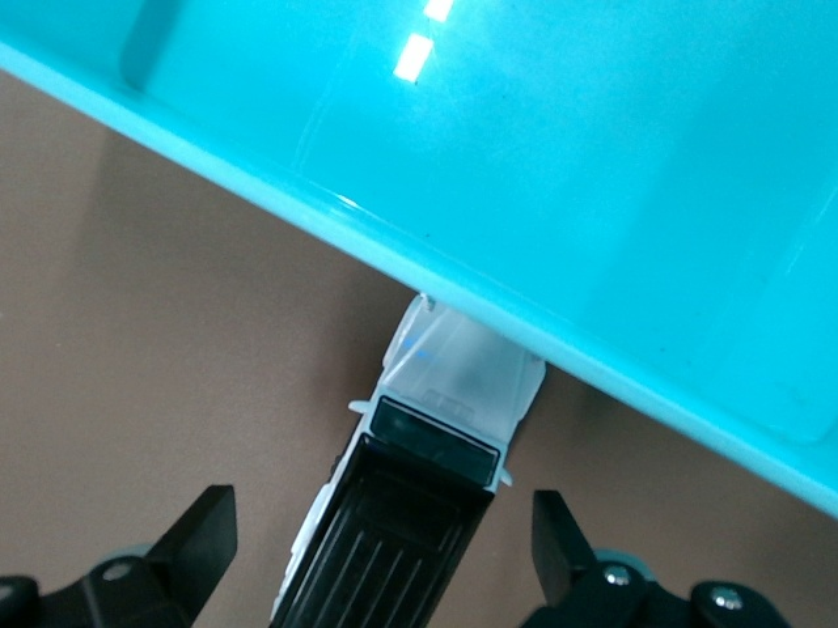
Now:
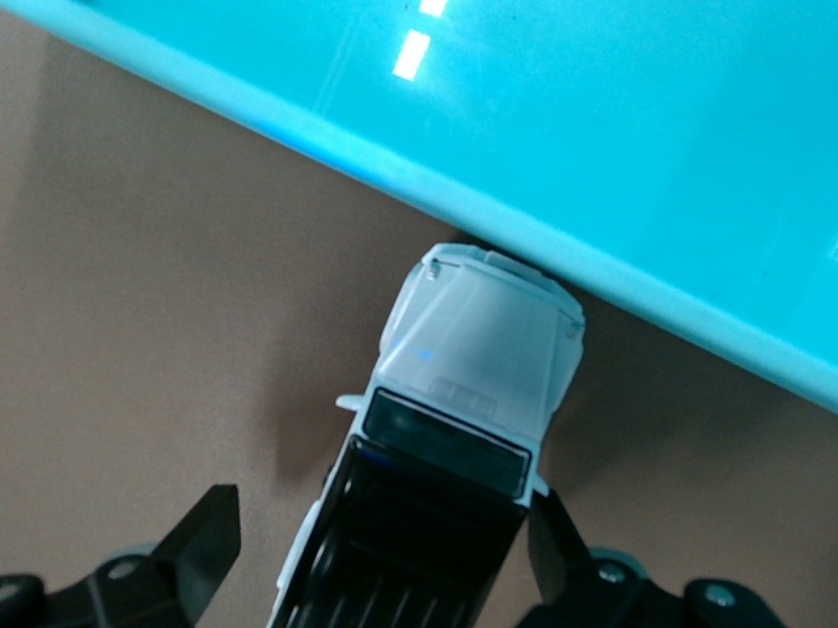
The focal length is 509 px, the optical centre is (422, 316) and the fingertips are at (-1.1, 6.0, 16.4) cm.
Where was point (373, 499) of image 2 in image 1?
[377, 482]
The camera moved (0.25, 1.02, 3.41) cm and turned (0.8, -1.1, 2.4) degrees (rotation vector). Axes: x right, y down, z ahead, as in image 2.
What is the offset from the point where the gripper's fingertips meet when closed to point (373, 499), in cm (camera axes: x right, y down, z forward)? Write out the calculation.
In image 1: (377, 482)
Lens distortion: small
Without the rotation = (377, 482) rotated by (-0.8, 1.1, -2.4) degrees = (394, 491)
Disparity in x = 394 - 373 = 21 px
Pixels from centre = 394 - 422 = -28 px
Depth = (focal length · move right - pixels from centre · move ahead) / disparity = (509 · 0.25 - (-28) · 3.41) / 21 = (127.25 - (-95.48)) / 21 = 222.73 / 21 = 10.6 cm
Right of the camera = (x - centre x) · depth / focal length = (373 - 422) · 10.6 / 509 = -1.0 cm
Down from the camera = (y - centre y) · depth / focal length = (499 - 316) · 10.6 / 509 = 3.8 cm
Offset = (right, down, depth) - fingertips = (-1.0, 3.8, 10.6) - (-1.1, 6.0, 16.4) = (0.1, -2.2, -5.8) cm
Is that point where the fingertips would close? no
